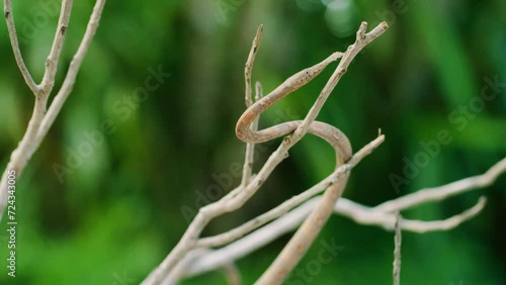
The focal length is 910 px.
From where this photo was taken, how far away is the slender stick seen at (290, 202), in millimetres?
493 mm
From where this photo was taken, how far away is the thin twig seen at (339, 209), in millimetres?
692 mm
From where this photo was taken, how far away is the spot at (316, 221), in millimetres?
502 mm
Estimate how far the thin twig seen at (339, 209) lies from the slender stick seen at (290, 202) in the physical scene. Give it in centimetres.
20.6 cm
